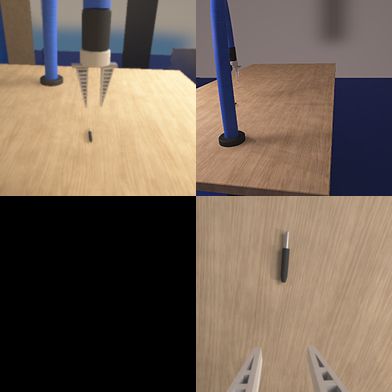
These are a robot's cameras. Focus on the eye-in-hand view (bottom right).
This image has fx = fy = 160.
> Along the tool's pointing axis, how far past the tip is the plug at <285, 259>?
Approximately 9.7 cm
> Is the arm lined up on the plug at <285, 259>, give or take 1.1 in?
No
